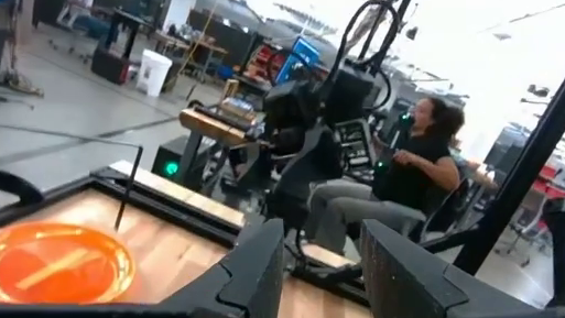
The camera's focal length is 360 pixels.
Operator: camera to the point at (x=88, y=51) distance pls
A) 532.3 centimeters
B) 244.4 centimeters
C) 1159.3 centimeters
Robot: A)
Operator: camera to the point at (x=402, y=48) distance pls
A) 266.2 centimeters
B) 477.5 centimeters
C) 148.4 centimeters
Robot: B)
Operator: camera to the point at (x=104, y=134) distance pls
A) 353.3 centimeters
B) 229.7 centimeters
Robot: A)
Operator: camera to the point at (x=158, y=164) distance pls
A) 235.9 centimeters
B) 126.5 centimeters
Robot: A)
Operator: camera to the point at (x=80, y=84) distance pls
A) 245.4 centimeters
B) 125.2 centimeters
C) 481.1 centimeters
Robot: C)
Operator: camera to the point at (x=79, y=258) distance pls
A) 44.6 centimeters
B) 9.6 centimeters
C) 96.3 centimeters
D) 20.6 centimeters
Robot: A)
